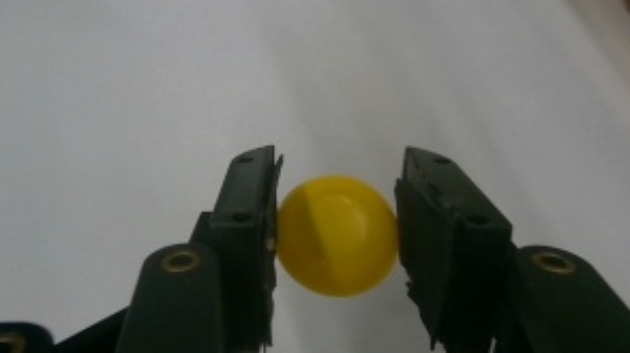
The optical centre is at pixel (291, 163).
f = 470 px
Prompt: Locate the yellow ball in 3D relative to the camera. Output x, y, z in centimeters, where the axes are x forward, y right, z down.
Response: (8.7, 0.8, 1.0)

